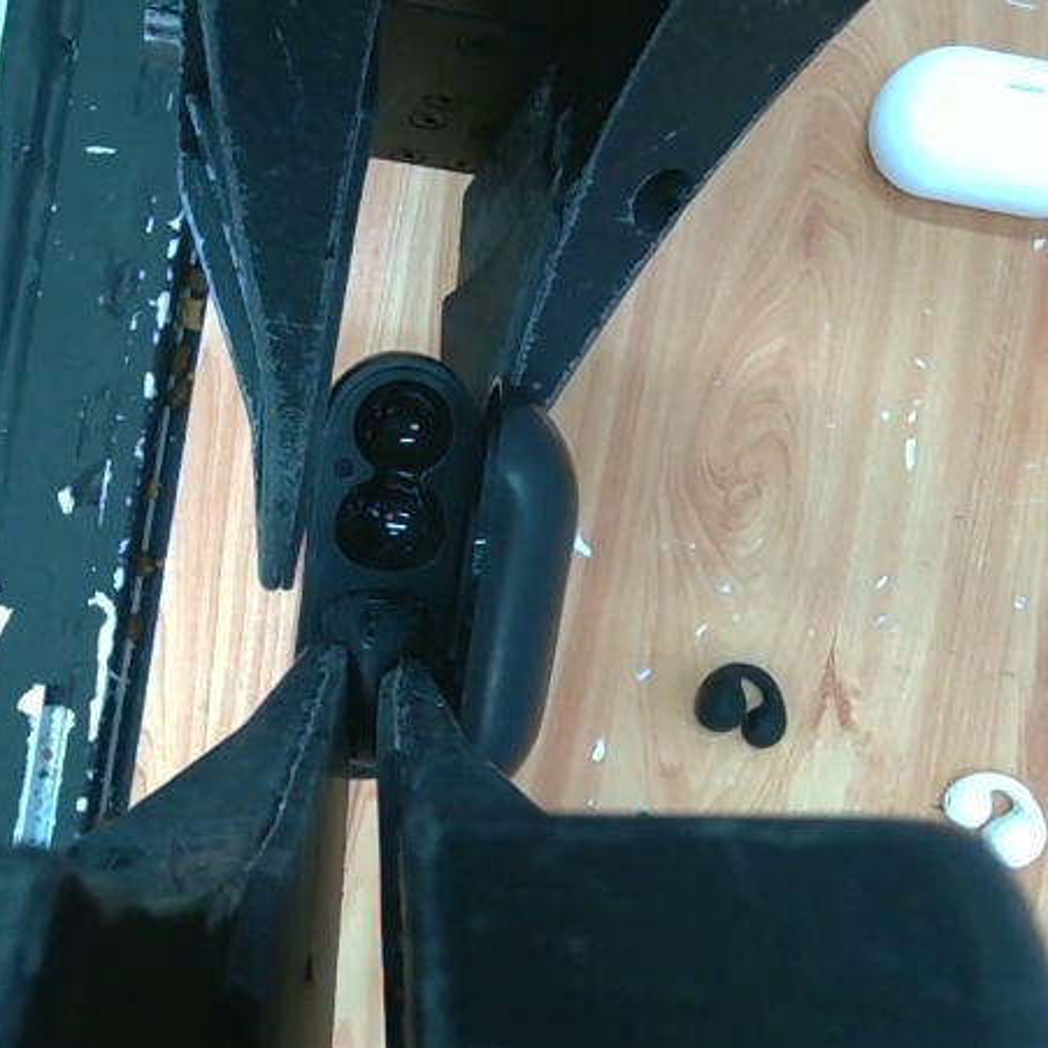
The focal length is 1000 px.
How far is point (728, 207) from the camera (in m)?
0.288
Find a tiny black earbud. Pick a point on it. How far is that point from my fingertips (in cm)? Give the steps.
Where the fingertips would meet: at (365, 673), depth ≈ 14.9 cm
Tiny black earbud: at (726, 709), depth ≈ 28.2 cm
Forward = object depth − fingertip depth = 28.2 − 14.9 = 13.3 cm
Right of the fingertips ≈ 9.7 cm
Down from the fingertips ≈ 2.7 cm
Total distance = √(forward² + right² + down²) = √(13.3² + 9.7² + 2.7²) = 16.7 cm
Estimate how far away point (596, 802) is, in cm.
29.7
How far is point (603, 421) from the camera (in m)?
0.292
